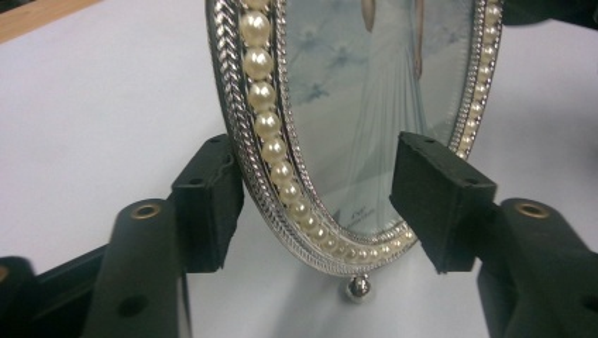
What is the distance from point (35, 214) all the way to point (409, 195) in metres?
0.181

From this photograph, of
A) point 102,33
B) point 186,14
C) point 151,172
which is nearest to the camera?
point 151,172

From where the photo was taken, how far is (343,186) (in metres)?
0.098

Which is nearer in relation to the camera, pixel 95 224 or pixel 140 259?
pixel 140 259

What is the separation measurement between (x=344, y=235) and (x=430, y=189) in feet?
0.103

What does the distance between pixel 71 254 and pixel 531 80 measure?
0.376m

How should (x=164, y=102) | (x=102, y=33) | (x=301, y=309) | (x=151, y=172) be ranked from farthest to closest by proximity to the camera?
(x=102, y=33) → (x=164, y=102) → (x=151, y=172) → (x=301, y=309)

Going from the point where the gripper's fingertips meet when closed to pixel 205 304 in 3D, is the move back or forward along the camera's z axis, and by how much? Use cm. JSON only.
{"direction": "forward", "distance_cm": 2.3}

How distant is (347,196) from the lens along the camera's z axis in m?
0.100

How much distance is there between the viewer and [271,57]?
7.2cm

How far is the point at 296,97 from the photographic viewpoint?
8.4cm

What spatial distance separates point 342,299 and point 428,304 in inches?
1.61

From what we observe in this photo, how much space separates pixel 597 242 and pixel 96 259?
23.9 centimetres

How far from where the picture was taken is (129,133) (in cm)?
19.9

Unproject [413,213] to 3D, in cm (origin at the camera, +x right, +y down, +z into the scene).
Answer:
(3.3, 1.3, 8.7)

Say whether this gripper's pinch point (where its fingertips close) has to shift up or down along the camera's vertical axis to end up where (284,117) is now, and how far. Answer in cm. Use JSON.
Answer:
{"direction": "up", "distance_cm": 1.9}

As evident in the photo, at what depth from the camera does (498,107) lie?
0.823ft

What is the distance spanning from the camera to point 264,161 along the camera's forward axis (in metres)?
0.078

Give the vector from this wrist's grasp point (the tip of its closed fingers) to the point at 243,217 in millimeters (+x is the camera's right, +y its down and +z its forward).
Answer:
(-40, 20, 53)

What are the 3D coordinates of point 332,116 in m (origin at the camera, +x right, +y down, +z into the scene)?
(0.010, -0.016, 0.092)

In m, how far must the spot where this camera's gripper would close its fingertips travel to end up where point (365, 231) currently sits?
0.021

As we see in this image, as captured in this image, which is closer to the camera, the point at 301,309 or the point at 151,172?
the point at 301,309

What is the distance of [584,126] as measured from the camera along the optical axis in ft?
0.793

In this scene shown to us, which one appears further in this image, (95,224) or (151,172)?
(151,172)

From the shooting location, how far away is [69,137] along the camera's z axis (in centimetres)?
19.3

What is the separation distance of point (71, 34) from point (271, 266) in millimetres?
288

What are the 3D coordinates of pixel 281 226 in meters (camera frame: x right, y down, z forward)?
(-0.005, 0.016, 0.086)
